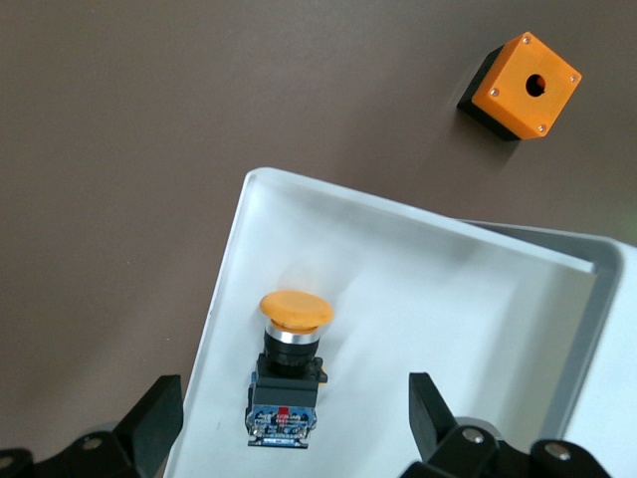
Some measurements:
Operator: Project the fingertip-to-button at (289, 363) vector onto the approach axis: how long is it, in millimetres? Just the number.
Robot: 33
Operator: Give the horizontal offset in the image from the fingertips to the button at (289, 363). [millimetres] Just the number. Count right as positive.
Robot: -5
